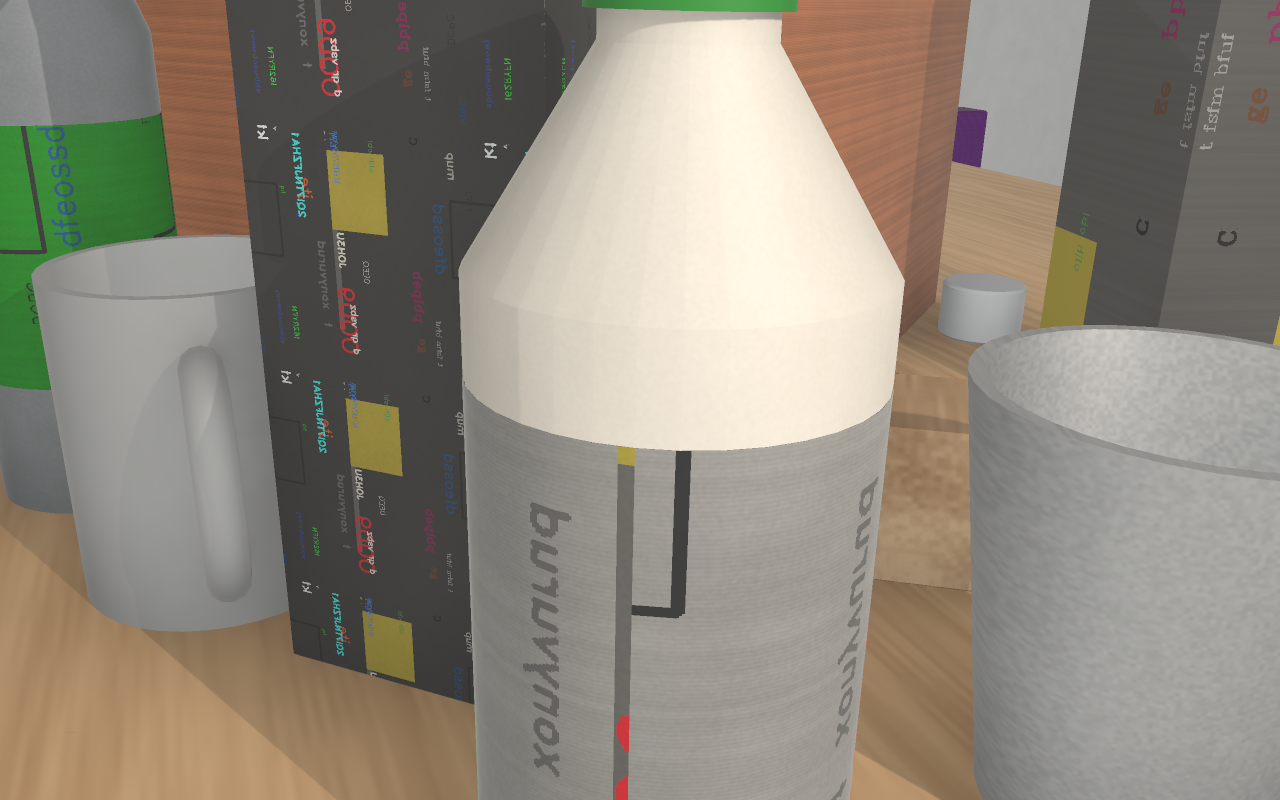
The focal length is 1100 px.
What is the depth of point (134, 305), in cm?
24.5
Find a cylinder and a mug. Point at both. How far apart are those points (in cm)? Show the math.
Cylinder: pixel (980, 307), depth ≈ 50.8 cm
Mug: pixel (144, 435), depth ≈ 25.6 cm
Offset in the image plane ≈ 27.8 cm
Depth offset = 50.8 - 25.6 = 25.2 cm
Distance = sqrt(offset in the image plane^2 + depth offset^2) = sqrt(27.8^2 + 25.2^2) = 37.5 cm
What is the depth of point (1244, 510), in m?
0.162
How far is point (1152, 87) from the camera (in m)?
0.368
